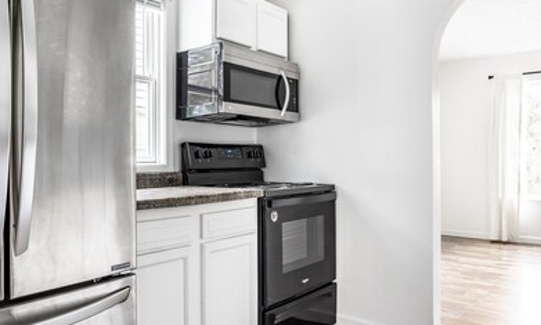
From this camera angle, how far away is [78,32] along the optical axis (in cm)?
130

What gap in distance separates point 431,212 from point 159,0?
6.86 feet

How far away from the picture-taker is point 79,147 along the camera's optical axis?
1288mm

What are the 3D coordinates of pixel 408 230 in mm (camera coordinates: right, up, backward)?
(827, -418, -2927)

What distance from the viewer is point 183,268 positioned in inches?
80.8

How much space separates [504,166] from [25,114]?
6677 mm

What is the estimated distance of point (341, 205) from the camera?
10.5ft

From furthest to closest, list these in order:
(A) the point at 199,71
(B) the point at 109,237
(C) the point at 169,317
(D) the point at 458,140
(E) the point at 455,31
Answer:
(D) the point at 458,140
(E) the point at 455,31
(A) the point at 199,71
(C) the point at 169,317
(B) the point at 109,237

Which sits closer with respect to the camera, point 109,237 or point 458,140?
point 109,237

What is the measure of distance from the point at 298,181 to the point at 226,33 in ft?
3.82

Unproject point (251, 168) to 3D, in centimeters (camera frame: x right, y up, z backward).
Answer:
(-15, -4, -341)

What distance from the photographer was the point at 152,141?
112 inches

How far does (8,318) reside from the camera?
3.58 feet

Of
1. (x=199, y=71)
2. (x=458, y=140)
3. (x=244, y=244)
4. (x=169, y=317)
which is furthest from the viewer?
(x=458, y=140)

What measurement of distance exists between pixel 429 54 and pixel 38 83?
2336 millimetres

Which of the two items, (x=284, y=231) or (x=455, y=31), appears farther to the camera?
(x=455, y=31)

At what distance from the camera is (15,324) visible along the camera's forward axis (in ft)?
3.60

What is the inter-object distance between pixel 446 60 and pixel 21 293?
6975 millimetres

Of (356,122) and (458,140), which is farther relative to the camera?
(458,140)

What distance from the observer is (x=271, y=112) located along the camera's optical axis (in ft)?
10.1

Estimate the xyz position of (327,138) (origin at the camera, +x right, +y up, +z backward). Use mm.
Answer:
(374, 158, -3254)

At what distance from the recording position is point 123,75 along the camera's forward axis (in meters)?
1.45

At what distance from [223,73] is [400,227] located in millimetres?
1437
